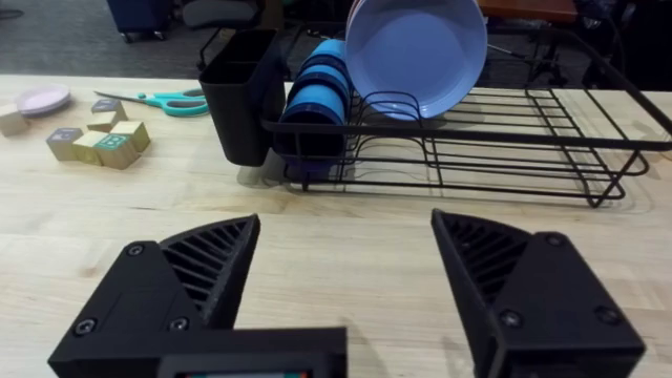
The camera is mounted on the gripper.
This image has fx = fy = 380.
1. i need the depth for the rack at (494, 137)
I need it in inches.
13.7
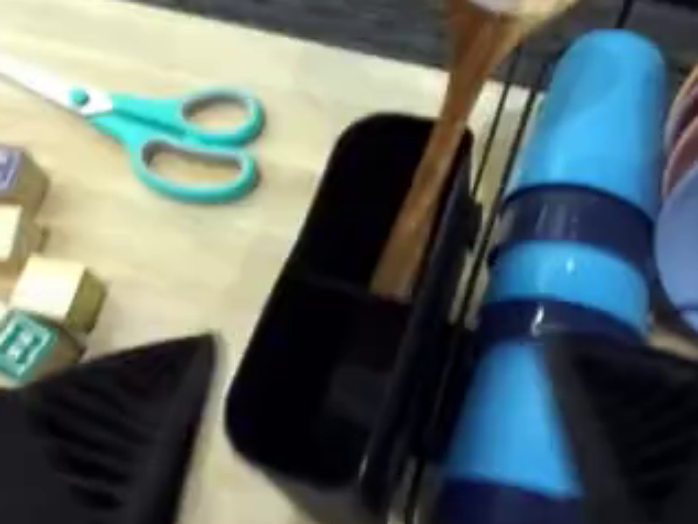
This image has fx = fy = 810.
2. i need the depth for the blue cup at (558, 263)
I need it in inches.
13.1
